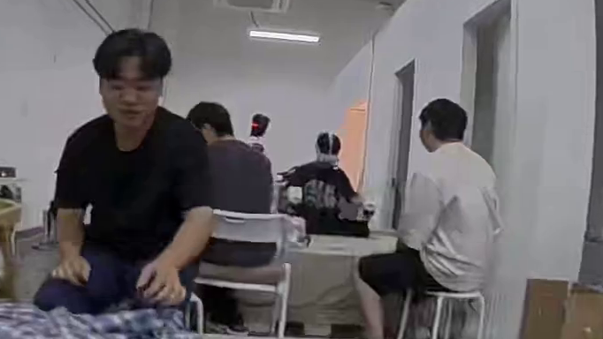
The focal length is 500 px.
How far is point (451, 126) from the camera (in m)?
2.14
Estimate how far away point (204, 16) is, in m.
8.55
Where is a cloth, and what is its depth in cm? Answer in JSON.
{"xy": [13, 338], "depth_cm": 84.6}
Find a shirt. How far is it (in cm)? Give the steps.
Pixel: (142, 192)
Edge pixels: (89, 219), (190, 123)
Size in the image = √((190 - 89)² + (219 - 123)²) = 139 px
Real size ≈ 41.3 cm
Distance from the camera = focal length × real size / size in the image = 500 × 41.3 / 139 = 148.6 cm
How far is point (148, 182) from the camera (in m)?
1.41
